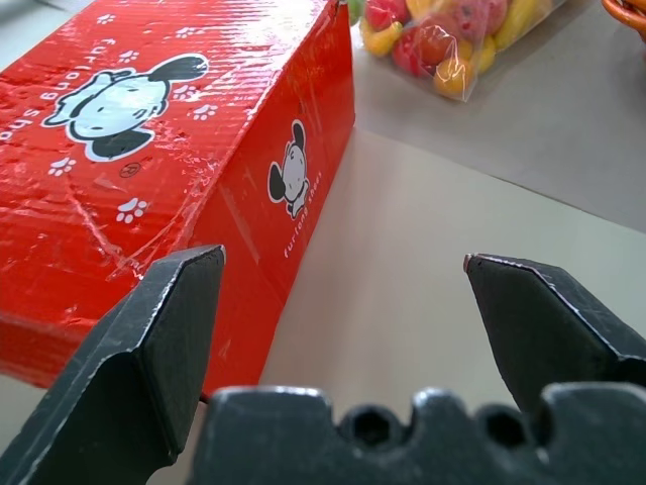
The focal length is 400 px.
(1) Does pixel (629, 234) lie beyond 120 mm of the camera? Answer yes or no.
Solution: yes
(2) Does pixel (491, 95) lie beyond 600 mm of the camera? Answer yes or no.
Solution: no
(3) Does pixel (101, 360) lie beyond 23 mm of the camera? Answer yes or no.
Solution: yes
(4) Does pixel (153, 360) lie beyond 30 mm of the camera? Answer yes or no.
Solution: yes
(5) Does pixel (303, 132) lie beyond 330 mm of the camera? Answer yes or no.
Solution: no
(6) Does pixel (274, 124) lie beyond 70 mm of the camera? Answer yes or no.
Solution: yes
